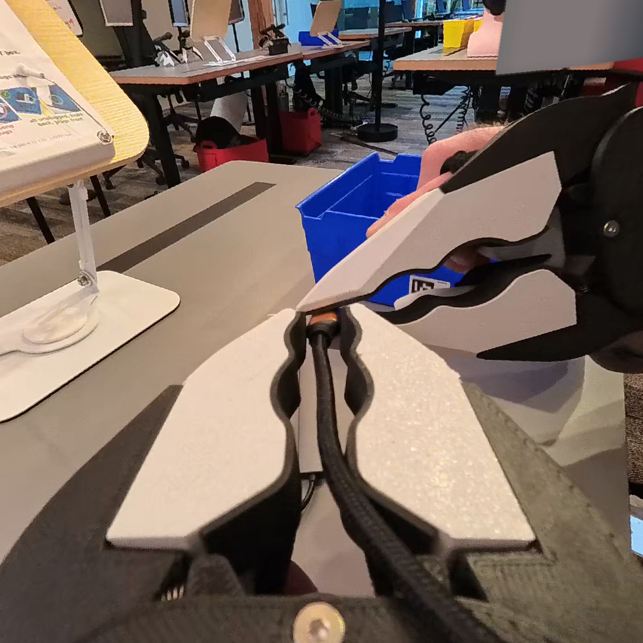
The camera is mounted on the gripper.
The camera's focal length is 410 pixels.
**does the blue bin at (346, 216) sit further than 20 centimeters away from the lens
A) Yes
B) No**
A)

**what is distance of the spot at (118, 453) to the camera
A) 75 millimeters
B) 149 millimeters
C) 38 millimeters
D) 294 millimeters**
A)

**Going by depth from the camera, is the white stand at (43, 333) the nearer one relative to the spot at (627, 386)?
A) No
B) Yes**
B)

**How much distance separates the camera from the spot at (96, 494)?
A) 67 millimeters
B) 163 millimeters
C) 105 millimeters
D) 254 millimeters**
A)

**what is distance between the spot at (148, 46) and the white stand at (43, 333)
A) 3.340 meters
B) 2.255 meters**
A)

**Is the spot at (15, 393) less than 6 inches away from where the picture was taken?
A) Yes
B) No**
B)

